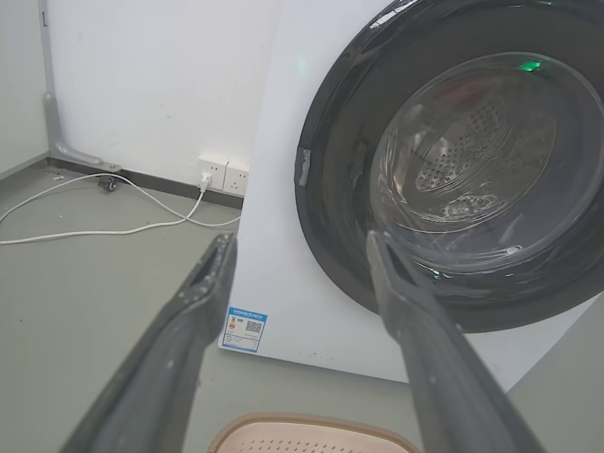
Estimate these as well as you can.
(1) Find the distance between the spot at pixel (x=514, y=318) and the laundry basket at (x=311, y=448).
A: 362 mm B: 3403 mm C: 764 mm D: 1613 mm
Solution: A
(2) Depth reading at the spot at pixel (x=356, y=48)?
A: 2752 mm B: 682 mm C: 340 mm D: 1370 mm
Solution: C
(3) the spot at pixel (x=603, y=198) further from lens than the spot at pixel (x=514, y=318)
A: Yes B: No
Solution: B
